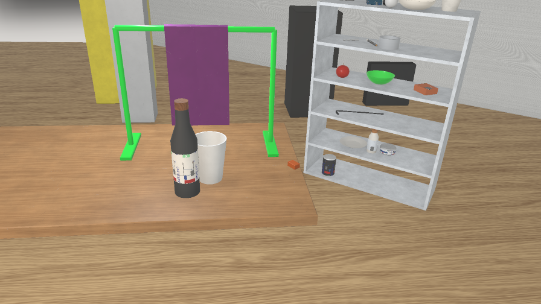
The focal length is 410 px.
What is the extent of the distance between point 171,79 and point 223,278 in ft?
2.900

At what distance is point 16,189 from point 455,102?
5.949ft

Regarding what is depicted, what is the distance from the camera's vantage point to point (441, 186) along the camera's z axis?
2.322 m

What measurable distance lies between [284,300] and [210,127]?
717mm

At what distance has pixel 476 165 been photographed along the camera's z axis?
255.6cm

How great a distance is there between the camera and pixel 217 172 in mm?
1009

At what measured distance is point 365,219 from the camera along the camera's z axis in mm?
2013

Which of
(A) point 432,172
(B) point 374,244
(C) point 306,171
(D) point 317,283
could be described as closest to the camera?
(D) point 317,283

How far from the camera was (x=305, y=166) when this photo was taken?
2.379 metres

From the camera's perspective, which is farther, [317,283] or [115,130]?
[317,283]

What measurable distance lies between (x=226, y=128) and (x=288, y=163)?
0.309m

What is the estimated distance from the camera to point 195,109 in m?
1.136

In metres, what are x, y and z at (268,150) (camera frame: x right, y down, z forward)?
(-0.004, -0.004, 1.171)

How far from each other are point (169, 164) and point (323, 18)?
130.0 cm

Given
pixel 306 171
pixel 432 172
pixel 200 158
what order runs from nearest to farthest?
pixel 200 158 → pixel 432 172 → pixel 306 171

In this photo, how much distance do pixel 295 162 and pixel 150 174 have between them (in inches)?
15.05

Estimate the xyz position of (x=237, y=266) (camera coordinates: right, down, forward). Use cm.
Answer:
(-13.6, 47.3, 169.7)

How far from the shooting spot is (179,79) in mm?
1095

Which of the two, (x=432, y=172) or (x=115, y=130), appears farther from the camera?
(x=432, y=172)

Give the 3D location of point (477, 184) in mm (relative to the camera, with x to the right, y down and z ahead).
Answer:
(1189, 185, 2353)

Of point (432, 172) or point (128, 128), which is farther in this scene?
point (432, 172)

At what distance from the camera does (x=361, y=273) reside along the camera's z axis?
1.683 m

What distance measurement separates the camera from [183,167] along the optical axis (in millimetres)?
925
